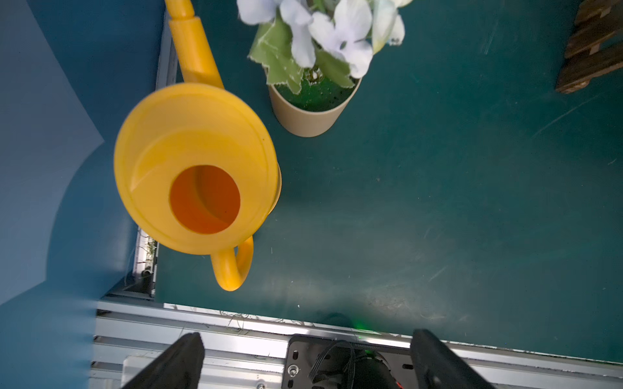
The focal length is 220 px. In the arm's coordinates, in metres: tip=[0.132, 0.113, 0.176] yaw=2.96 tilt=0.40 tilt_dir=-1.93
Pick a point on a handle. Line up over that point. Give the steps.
Handle: pixel (198, 65)
Where the gripper would land: (297, 238)
Offset right in the picture ≈ -0.061 m
Offset up in the picture ≈ 0.123 m
Picture right, in the arm's axes = (cos(yaw), sin(yaw)) = (cos(2.96), sin(2.96)) = (-0.984, 0.181)
Picture up, in the arm's axes = (-sin(yaw), cos(yaw)) = (-0.181, -0.984)
Move = offset right * picture right + offset up * picture up = -0.061 * (-0.984, 0.181) + 0.123 * (-0.181, -0.984) = (0.038, -0.132) m
New position = tip + move = (0.132, 0.113) + (0.038, -0.132) = (0.170, -0.019) m
Distance to move = sqrt(0.038^2 + (-0.132)^2) = 0.137 m
Lined up before moving (within 0.02 m)? 0.137 >= 0.02, so no
